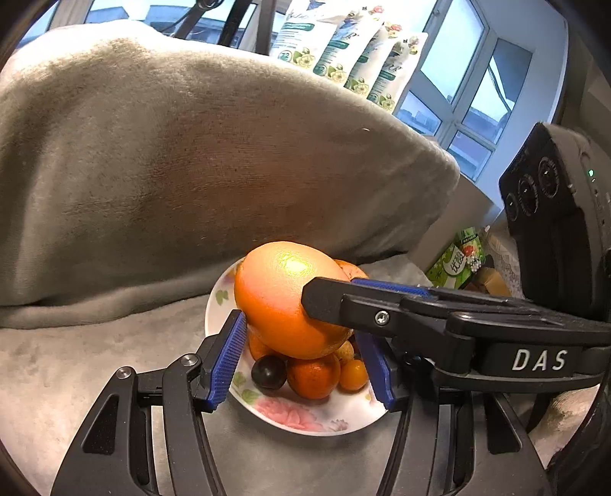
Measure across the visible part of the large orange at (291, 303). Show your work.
Real size ≈ 6.2 cm
Endpoints: (289, 242), (293, 357)
Size in the image = √((293 - 289)² + (357 - 242)²) = 115 px
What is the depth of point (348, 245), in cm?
27.3
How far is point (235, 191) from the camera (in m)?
0.14
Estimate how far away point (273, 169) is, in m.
0.15
